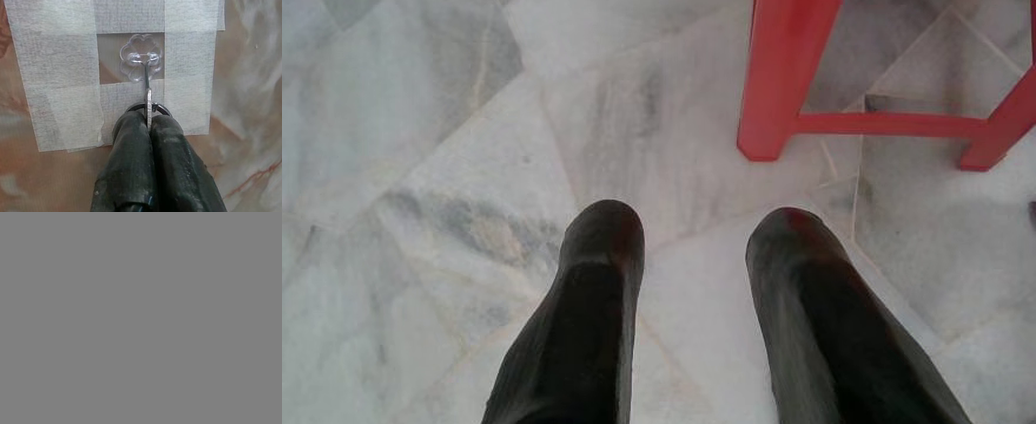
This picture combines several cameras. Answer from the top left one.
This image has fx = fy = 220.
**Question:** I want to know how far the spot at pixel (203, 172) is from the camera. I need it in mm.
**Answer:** roughly 63 mm

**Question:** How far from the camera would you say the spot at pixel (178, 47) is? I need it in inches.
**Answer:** roughly 4.6 in

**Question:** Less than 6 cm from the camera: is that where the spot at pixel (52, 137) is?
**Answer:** no

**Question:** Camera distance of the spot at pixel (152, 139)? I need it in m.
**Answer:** roughly 0.078 m

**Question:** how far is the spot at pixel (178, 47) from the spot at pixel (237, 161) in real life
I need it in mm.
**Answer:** roughly 103 mm

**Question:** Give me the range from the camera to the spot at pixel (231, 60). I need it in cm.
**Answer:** roughly 13.4 cm

